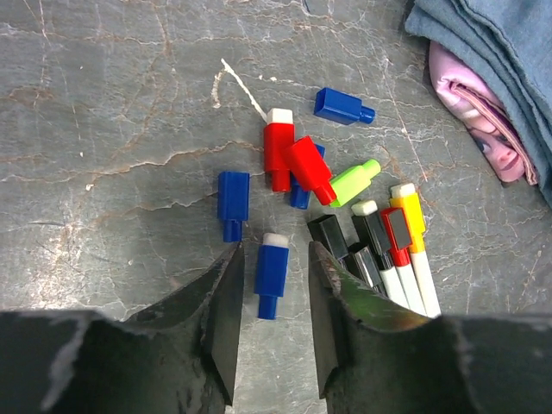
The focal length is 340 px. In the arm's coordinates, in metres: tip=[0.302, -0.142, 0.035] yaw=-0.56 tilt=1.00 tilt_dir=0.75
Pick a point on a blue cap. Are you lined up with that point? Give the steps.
Blue cap: at (233, 211)
Spot straight below the gripper: (265, 248)
Gap right in the image ≈ -0.016 m
Gap up in the image ≈ 0.017 m
Image right, in the arm's axes = (cos(yaw), sin(yaw)) = (cos(-0.56), sin(-0.56)) = (0.847, -0.531)
Image up, in the arm's axes = (-sin(yaw), cos(yaw)) = (0.531, 0.847)
Move = gap right · image right + gap up · image up = -0.016 · (0.847, -0.531) + 0.017 · (0.531, 0.847) = (-0.005, 0.023) m
New position = tip + move = (0.302, -0.142) + (-0.005, 0.023) = (0.297, -0.119) m
Length of the move = √((-0.005)² + 0.023²) = 0.024 m
Lined up (within 0.02 m)? 0.024 ≥ 0.02, so no
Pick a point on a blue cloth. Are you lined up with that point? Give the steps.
Blue cloth: at (501, 38)
Spot straight below the gripper: (265, 248)
Gap right in the image ≈ 0.123 m
Gap up in the image ≈ 0.113 m
Image right, in the arm's axes = (cos(yaw), sin(yaw)) = (cos(-0.56), sin(-0.56)) = (0.847, -0.531)
Image up, in the arm's axes = (-sin(yaw), cos(yaw)) = (0.531, 0.847)
Move = gap right · image right + gap up · image up = 0.123 · (0.847, -0.531) + 0.113 · (0.531, 0.847) = (0.164, 0.030) m
New position = tip + move = (0.302, -0.142) + (0.164, 0.030) = (0.466, -0.112) m
Length of the move = √(0.164² + 0.030²) = 0.167 m
Lined up (within 0.02 m)? 0.167 ≥ 0.02, so no
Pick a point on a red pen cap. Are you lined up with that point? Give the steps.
Red pen cap: at (393, 219)
Spot straight below the gripper: (265, 248)
Gap right in the image ≈ 0.076 m
Gap up in the image ≈ 0.015 m
Image right, in the arm's axes = (cos(yaw), sin(yaw)) = (cos(-0.56), sin(-0.56)) = (0.847, -0.531)
Image up, in the arm's axes = (-sin(yaw), cos(yaw)) = (0.531, 0.847)
Move = gap right · image right + gap up · image up = 0.076 · (0.847, -0.531) + 0.015 · (0.531, 0.847) = (0.072, -0.028) m
New position = tip + move = (0.302, -0.142) + (0.072, -0.028) = (0.374, -0.170) m
Length of the move = √(0.072² + (-0.028)²) = 0.077 m
Lined up (within 0.02 m)? 0.077 ≥ 0.02, so no
